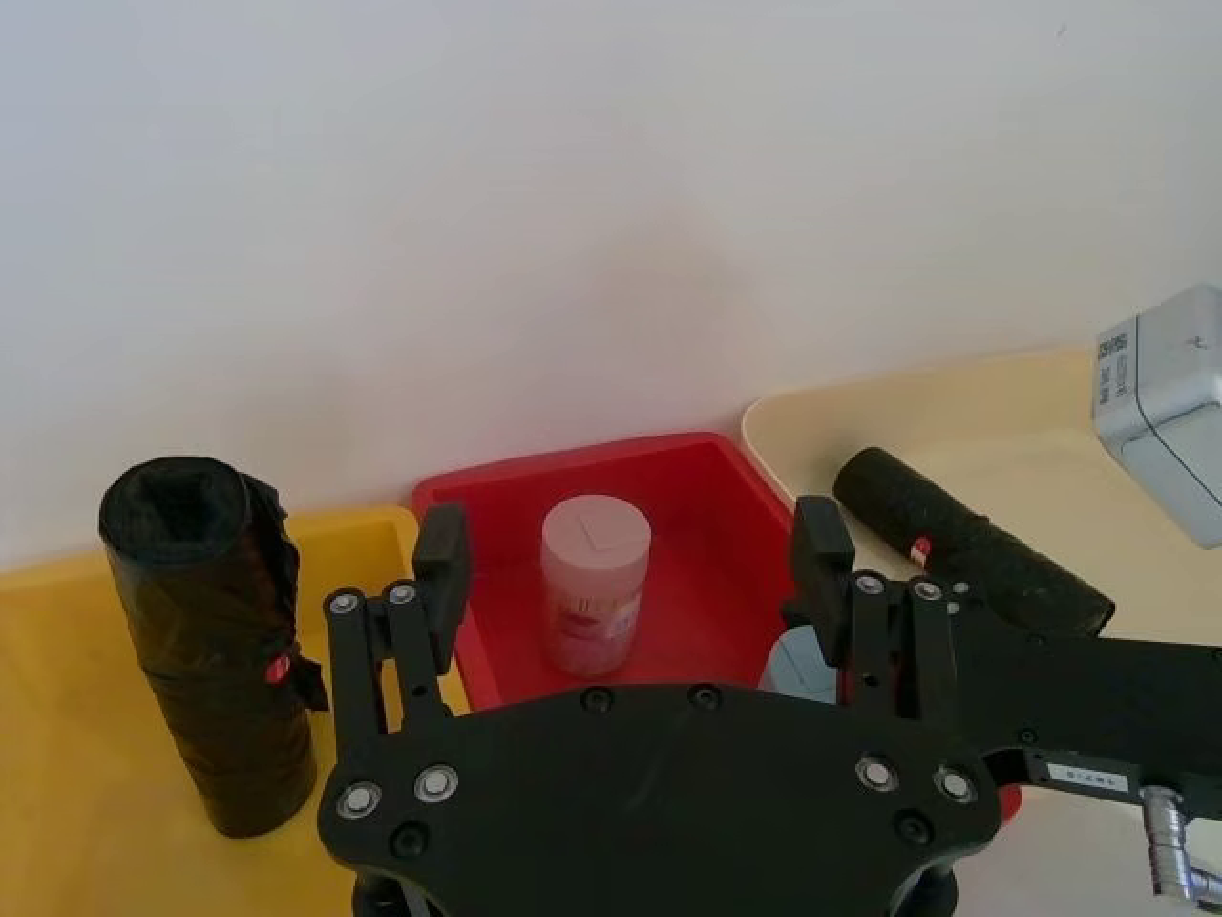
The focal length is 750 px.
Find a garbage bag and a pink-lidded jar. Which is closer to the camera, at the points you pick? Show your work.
Garbage bag: pixel (201, 553), depth ≈ 21.8 cm
Pink-lidded jar: pixel (596, 535), depth ≈ 35.5 cm
Depths: 21.8 < 35.5
Closer: garbage bag
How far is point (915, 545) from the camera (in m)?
0.464
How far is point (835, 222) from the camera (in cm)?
42.1
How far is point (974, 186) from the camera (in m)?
0.448
